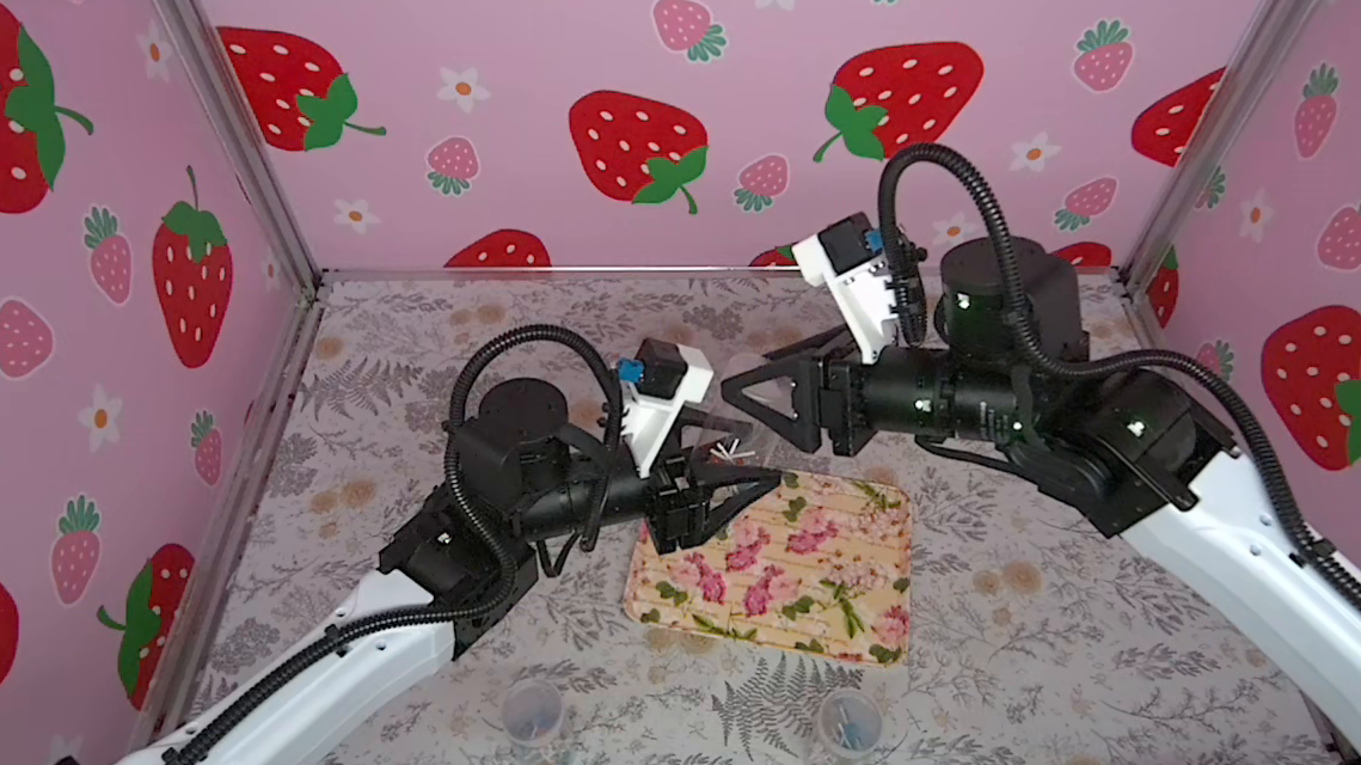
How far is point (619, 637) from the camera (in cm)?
91.0
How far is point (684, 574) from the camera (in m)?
0.947
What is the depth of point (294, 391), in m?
1.124
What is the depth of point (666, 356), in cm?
59.0
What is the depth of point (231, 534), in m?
1.025
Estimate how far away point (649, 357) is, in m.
0.589
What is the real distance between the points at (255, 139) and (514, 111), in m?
0.323
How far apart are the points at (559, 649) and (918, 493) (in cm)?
44.2
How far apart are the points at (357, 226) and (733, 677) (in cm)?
78.2
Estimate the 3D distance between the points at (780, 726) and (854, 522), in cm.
24.0
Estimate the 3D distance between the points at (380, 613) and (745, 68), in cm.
76.0
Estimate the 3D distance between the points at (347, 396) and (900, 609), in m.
0.718
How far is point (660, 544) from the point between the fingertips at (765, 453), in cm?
11.1
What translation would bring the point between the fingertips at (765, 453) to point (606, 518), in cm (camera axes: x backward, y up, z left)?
5.1, -4.0, 11.7
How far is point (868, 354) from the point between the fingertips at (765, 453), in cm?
13.9
